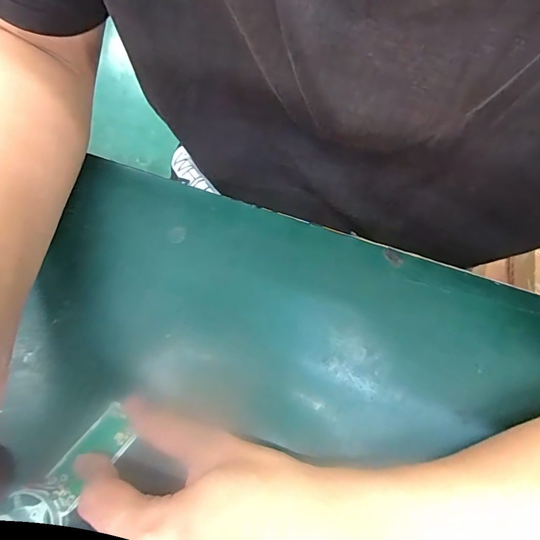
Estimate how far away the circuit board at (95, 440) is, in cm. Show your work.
Opposite edges: (126, 417), (54, 498)
Physical span ≈ 6.1 cm
Span in pixels = √((126 − 54)² + (498 − 417)²) = 108 px
Focal length ≈ 380 px
Distance = focal length × physical span ÷ span in pixels = 380 × 6.1 ÷ 108 = 21.5 cm
